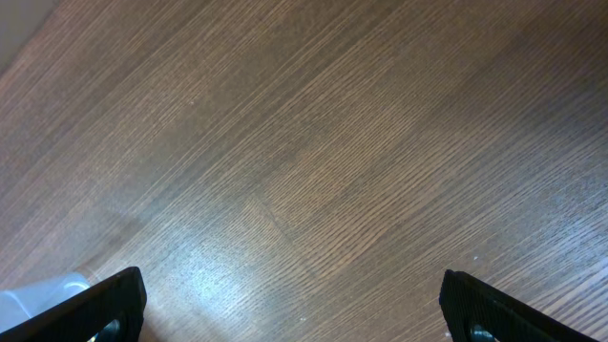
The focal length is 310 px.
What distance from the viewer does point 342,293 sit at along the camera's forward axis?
10.55 inches

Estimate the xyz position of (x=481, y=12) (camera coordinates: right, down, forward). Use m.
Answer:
(0.142, -0.127, 0.247)

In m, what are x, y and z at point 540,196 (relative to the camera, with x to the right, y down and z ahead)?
(0.183, 0.020, 0.240)

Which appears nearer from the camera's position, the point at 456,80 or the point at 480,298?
the point at 480,298

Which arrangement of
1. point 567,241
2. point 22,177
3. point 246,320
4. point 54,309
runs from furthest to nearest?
point 22,177
point 246,320
point 567,241
point 54,309

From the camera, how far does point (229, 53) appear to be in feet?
0.936

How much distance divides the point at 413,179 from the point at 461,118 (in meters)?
0.061

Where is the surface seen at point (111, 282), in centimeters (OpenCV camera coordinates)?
(-4.9, 2.8, 7.8)

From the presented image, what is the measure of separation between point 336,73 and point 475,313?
22.5 centimetres

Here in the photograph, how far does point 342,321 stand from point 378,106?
7.36 inches

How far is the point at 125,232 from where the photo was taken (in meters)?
0.306

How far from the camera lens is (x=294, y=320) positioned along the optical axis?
0.276 m

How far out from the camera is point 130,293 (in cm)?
8.5

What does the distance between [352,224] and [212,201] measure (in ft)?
0.428

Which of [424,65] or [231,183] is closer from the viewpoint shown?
[424,65]

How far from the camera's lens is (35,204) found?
326mm

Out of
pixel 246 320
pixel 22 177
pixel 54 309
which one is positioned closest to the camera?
pixel 54 309

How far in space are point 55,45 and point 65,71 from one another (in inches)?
1.20

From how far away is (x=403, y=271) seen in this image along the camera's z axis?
0.259m

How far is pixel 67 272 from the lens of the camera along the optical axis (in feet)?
1.047

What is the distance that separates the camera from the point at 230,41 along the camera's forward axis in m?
0.285

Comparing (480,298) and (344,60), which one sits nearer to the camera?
(480,298)

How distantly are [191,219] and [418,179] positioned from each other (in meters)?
0.208
